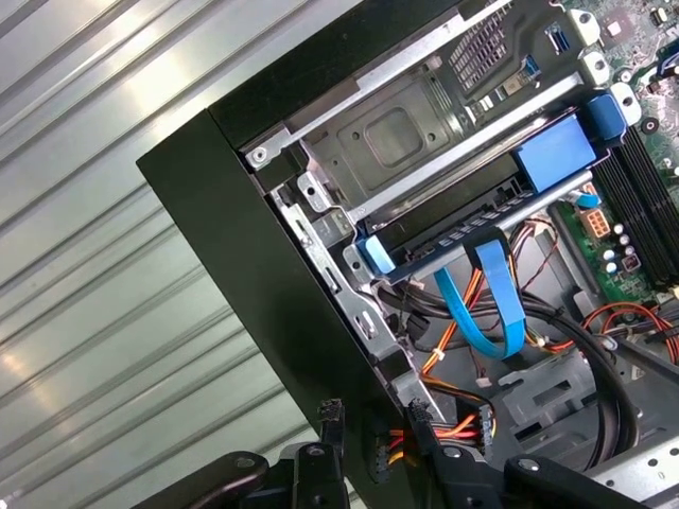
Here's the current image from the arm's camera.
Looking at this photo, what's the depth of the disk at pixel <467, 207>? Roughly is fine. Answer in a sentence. The photo places the disk at pixel <467, 207> at a depth of 0.18 metres.
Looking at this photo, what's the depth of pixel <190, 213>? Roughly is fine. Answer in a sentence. The photo places pixel <190, 213> at a depth of 0.17 metres.
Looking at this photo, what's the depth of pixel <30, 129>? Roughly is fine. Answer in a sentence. The photo places pixel <30, 129> at a depth of 0.34 metres.
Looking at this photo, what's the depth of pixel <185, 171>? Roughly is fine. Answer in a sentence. The photo places pixel <185, 171> at a depth of 0.16 metres.
